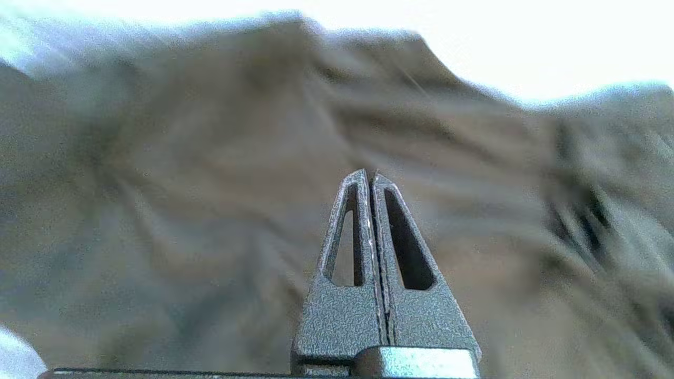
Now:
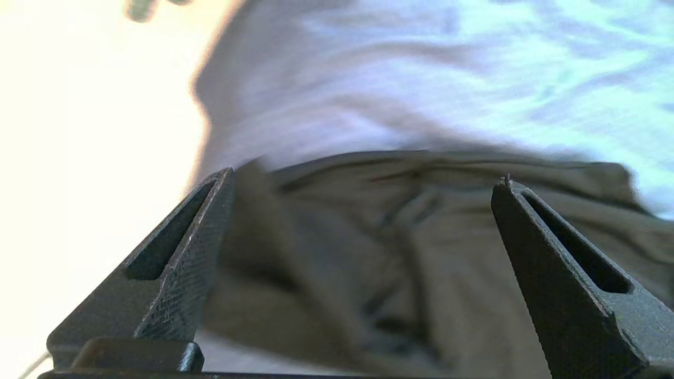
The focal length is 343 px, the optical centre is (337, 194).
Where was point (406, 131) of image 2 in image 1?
out of view
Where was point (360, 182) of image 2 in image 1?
out of view
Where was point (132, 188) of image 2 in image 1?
out of view
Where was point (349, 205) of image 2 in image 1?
out of view
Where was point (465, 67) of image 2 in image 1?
out of view
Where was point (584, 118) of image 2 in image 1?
out of view
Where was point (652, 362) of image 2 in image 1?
on the gripper
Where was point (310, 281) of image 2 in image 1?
out of view
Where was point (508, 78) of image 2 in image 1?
out of view
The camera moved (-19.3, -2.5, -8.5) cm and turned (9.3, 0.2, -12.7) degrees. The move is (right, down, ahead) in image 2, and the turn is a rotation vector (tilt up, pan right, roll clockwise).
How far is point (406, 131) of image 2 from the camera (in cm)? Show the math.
In image 1: out of view, so can't triangulate
Depth ≈ 25.0 cm
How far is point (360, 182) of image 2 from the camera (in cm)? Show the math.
In image 1: out of view, so can't triangulate
Depth ≈ 23.3 cm
